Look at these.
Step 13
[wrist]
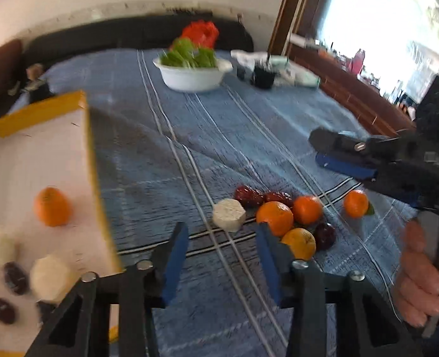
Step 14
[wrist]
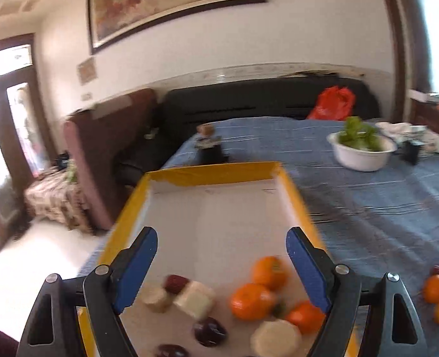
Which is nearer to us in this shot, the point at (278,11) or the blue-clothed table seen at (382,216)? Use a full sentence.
Between the point at (278,11) and the blue-clothed table seen at (382,216), the lens is nearest to the blue-clothed table seen at (382,216).
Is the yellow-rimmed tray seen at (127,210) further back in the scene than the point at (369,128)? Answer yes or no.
no
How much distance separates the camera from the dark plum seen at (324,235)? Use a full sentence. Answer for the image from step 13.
From the look of it, the dark plum seen at (324,235) is 16.8 cm from the camera.
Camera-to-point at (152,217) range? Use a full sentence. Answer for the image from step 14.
The depth of the point at (152,217) is 28.8 cm.
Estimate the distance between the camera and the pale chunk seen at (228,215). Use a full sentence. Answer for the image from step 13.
In camera coordinates, the pale chunk seen at (228,215) has a depth of 17.1 cm.
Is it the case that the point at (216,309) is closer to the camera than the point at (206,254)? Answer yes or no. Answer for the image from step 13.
yes
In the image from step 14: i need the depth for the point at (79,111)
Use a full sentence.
The point at (79,111) appears at a camera distance of 93.5 cm.
